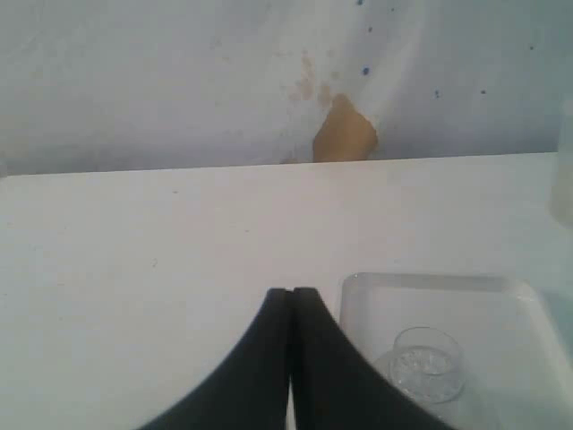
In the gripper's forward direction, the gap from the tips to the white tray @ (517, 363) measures 17.0cm.
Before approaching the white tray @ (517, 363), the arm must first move 17.4cm right and 16.5cm down.
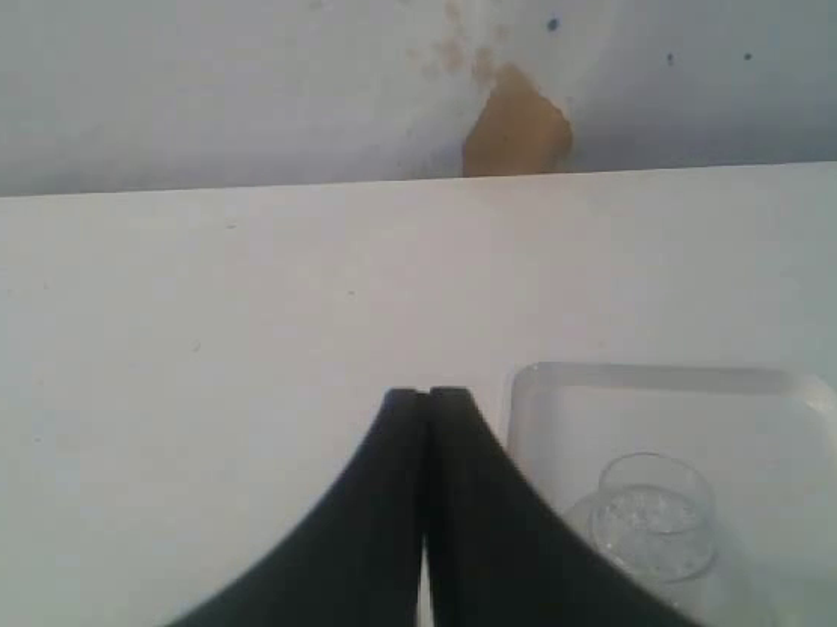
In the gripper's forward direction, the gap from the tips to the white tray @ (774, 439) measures 21.6cm.
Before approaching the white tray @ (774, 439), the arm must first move 17.9cm right and 15.8cm down.
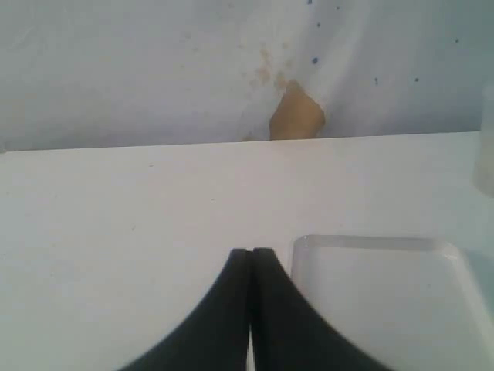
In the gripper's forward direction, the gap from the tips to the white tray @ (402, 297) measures 19.0cm.
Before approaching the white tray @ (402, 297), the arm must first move 14.4cm right and 16.4cm down.
